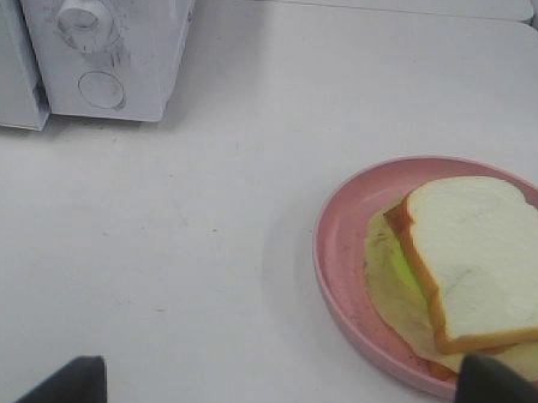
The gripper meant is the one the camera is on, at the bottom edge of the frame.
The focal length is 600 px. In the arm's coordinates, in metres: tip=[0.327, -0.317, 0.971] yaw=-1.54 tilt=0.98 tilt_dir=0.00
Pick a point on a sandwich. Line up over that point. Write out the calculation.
Sandwich: pixel (468, 271)
Going straight down, the gripper lands: below the image
Error right in the image ≈ 0.137 m
Error up in the image ≈ 0.164 m
Image right, in the arm's axes = (cos(yaw), sin(yaw)) = (cos(-1.54), sin(-1.54)) = (0.031, -1.000)
Image up, in the arm's axes = (-sin(yaw), cos(yaw)) = (1.000, 0.031)
Move = error right × image right + error up × image up = 0.137 × (0.031, -1.000) + 0.164 × (1.000, 0.031) = (0.168, -0.132) m
Goal = tip + move = (0.327, -0.317) + (0.168, -0.132) = (0.495, -0.449) m
Length of the move = √(0.168² + (-0.132)²) = 0.214 m
Lined up to begin with (within 0.02 m)? 0.214 ≥ 0.02, so no
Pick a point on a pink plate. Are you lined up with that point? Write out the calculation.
Pink plate: pixel (383, 182)
Going straight down, the gripper lands: below the image
Error right in the image ≈ 0.101 m
Error up in the image ≈ 0.272 m
Image right, in the arm's axes = (cos(yaw), sin(yaw)) = (cos(-1.54), sin(-1.54)) = (0.031, -1.000)
Image up, in the arm's axes = (-sin(yaw), cos(yaw)) = (1.000, 0.031)
Move = error right × image right + error up × image up = 0.101 × (0.031, -1.000) + 0.272 × (1.000, 0.031) = (0.275, -0.093) m
Goal = tip + move = (0.327, -0.317) + (0.275, -0.093) = (0.602, -0.410) m
Length of the move = √(0.275² + (-0.093)²) = 0.290 m
Lined up (within 0.02 m)? 0.290 ≥ 0.02, so no
